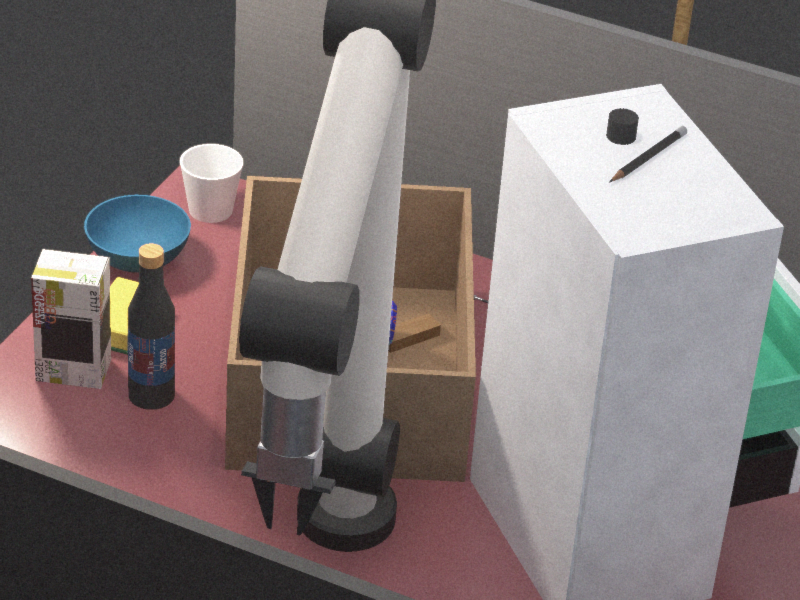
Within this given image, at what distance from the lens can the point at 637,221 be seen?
2491 millimetres

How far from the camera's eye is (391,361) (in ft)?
10.320

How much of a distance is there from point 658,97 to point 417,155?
2.898ft

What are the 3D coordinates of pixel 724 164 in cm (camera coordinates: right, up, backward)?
(35.4, 14.8, -258.7)

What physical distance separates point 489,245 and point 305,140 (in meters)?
0.324

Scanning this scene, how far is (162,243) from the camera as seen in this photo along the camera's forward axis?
3.316m

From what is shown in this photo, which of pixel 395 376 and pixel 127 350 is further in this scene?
pixel 127 350

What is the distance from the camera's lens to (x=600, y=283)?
249.0 cm

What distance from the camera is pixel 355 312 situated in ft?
7.809

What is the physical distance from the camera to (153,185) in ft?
15.272

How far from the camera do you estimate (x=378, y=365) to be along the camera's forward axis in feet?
8.940

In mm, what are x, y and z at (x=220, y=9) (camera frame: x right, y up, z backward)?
(-393, 637, -5202)

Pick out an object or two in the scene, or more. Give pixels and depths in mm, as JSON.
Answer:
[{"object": "bowl", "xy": [136, 228], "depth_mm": 3329}, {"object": "block", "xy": [414, 332], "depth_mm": 3169}]

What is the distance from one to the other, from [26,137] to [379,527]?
2.132 meters

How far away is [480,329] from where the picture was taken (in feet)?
10.553

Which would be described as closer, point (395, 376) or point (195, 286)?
point (395, 376)

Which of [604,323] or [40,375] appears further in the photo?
[40,375]

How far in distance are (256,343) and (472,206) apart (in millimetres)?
1241
